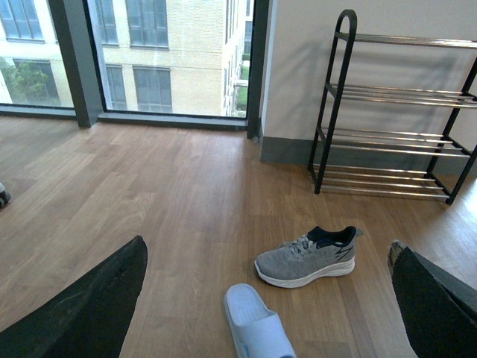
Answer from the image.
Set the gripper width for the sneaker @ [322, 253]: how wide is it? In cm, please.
Around 10.3 cm.
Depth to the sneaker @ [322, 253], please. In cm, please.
Around 67.7 cm.
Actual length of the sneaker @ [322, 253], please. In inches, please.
Around 9.2 in.
